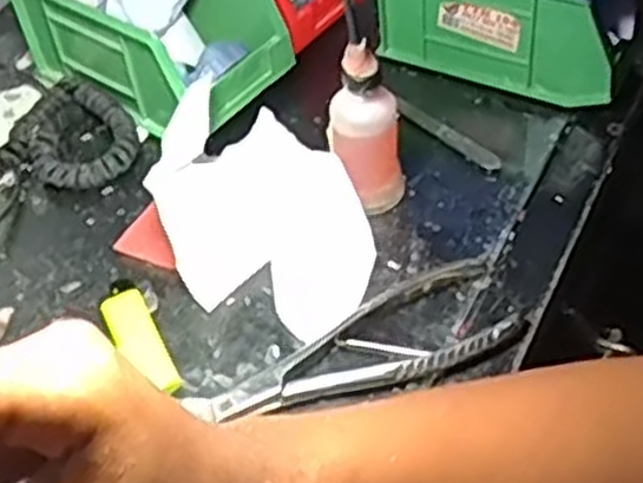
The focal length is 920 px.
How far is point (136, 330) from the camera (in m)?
0.485
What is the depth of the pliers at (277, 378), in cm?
47.3
